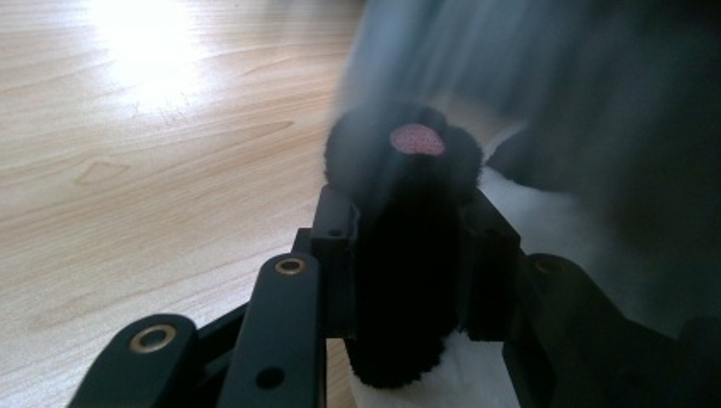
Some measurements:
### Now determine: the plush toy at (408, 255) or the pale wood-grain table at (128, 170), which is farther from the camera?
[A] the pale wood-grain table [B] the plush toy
A

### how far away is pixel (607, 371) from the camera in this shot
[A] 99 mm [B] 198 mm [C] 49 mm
C

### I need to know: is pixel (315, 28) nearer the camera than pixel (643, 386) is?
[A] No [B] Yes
A

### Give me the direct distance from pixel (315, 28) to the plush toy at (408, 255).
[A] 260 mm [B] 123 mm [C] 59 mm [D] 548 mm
A

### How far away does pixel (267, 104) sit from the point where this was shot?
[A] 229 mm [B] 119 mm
A

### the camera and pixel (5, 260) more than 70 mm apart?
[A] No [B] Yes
B

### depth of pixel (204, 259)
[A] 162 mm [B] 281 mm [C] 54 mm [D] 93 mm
A

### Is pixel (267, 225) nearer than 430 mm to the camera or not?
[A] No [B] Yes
B

